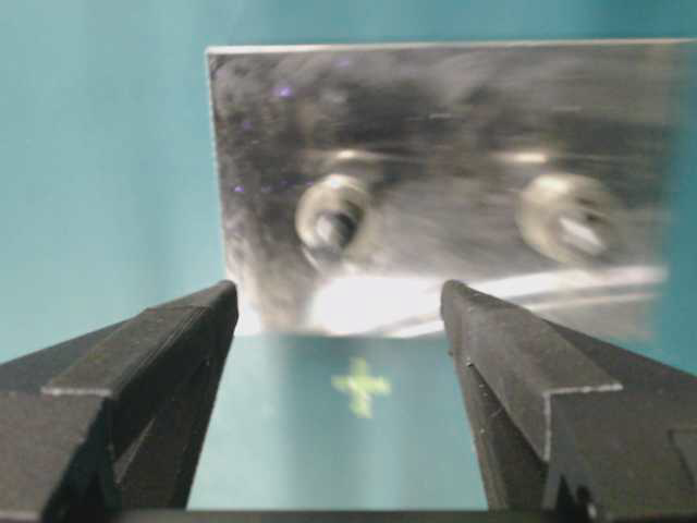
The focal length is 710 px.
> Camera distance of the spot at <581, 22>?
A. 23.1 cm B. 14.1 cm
A
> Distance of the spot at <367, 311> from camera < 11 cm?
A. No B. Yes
A
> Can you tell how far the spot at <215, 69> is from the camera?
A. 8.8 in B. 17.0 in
A
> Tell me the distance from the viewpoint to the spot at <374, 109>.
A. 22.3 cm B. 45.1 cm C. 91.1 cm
A
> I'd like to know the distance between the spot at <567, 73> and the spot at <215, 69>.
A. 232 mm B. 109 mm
B
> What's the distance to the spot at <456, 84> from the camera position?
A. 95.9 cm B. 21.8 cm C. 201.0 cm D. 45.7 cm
B
